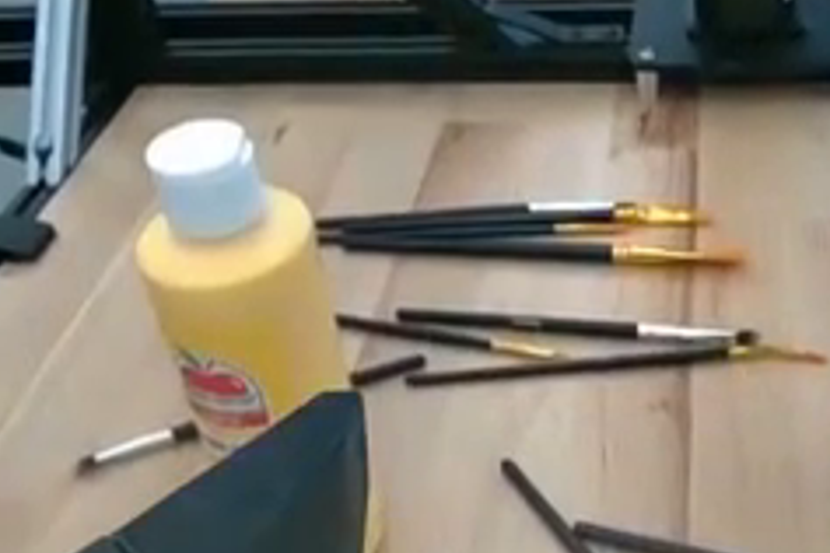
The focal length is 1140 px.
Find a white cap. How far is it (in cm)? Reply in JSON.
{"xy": [201, 166], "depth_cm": 29.3}
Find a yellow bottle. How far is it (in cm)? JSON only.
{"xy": [225, 243], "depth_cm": 30.5}
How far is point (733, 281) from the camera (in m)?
0.495
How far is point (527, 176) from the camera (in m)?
0.572
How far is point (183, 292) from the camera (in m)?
0.301
